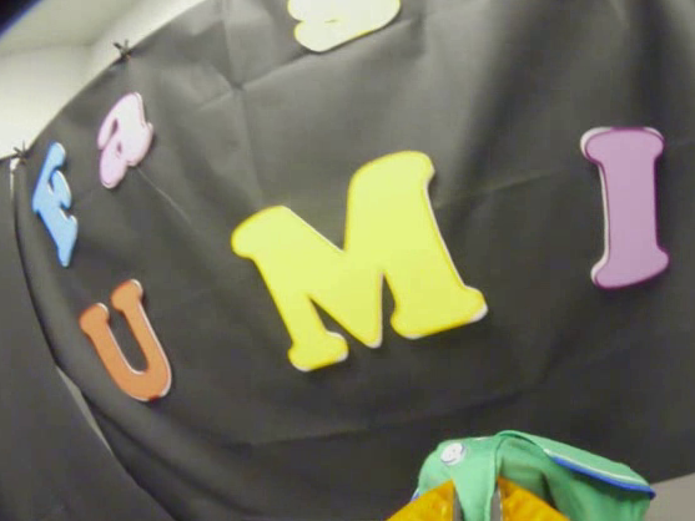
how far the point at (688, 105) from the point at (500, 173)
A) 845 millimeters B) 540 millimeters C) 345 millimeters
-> C
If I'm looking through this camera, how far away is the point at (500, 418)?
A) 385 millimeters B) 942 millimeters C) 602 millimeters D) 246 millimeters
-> C
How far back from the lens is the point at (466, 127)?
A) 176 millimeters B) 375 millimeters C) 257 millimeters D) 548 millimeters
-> D
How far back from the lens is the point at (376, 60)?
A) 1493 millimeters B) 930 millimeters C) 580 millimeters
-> C
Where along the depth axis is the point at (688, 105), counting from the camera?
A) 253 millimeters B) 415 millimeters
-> B
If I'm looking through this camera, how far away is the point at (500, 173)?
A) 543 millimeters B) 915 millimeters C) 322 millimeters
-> A
